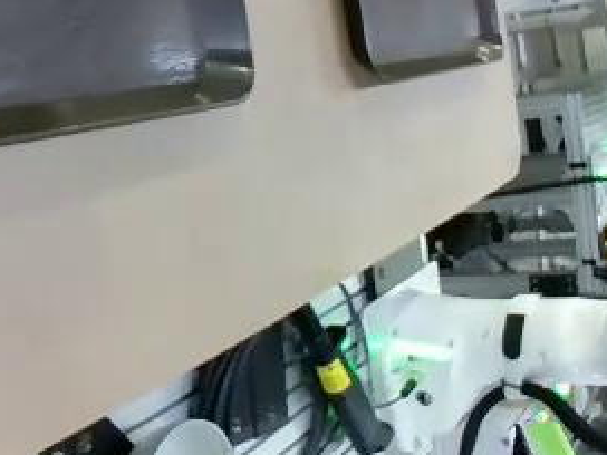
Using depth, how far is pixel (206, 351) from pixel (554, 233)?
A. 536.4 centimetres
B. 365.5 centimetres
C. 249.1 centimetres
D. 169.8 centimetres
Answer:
C
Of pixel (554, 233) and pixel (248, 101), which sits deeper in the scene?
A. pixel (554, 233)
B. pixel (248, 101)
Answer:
A
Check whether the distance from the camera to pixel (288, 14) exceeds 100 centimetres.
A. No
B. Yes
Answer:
A
